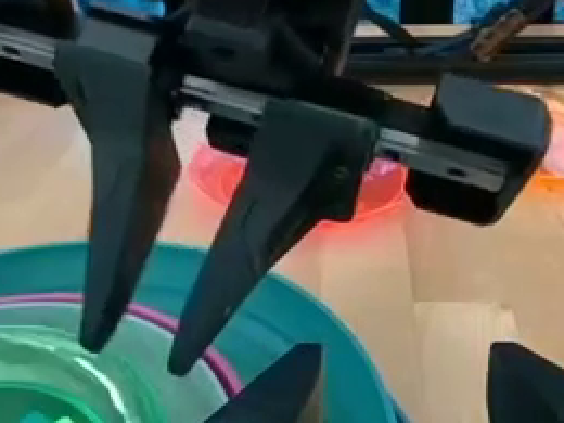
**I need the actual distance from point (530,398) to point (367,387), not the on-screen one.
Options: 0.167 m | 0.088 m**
0.167 m

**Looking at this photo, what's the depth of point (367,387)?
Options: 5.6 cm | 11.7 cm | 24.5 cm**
24.5 cm

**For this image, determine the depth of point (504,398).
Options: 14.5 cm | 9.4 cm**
9.4 cm

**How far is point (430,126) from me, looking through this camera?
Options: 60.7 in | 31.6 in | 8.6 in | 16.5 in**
8.6 in

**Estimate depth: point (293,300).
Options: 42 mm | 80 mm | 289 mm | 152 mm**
289 mm

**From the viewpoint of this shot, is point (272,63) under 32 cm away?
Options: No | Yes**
Yes

